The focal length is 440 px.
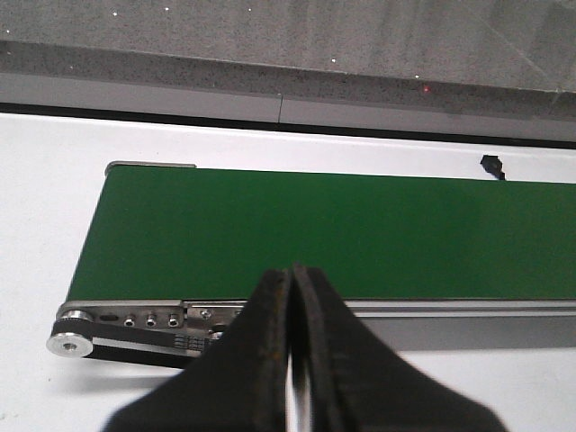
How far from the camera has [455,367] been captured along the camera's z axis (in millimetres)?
370

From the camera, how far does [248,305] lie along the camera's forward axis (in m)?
0.097

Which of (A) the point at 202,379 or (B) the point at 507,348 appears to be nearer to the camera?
(A) the point at 202,379

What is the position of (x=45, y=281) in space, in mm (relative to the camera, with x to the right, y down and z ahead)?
(-210, 73, 384)

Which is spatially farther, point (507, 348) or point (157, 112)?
point (157, 112)

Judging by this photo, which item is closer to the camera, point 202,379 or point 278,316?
point 202,379

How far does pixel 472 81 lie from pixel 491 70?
0.060 m

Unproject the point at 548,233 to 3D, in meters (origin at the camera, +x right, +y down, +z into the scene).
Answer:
(0.239, 0.034, 0.410)

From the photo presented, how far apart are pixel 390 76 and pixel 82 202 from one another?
1.295ft

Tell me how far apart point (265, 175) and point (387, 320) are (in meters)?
0.172

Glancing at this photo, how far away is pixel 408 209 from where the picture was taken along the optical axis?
412 millimetres

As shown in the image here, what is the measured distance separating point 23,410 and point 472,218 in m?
0.390

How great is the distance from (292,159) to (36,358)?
1.142ft

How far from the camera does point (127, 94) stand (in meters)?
0.566

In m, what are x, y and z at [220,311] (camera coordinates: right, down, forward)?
(-0.049, 0.082, 0.312)

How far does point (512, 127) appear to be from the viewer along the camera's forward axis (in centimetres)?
65.1

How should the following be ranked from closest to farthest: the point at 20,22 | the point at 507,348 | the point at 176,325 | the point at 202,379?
the point at 202,379
the point at 176,325
the point at 507,348
the point at 20,22

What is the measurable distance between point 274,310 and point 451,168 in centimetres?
55.5

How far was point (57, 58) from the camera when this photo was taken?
0.524m

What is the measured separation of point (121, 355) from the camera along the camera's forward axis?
306 millimetres

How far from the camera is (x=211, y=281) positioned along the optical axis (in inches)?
12.65

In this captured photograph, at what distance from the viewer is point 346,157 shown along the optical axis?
587mm

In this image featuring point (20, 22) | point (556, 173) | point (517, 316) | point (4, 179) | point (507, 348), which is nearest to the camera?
point (517, 316)
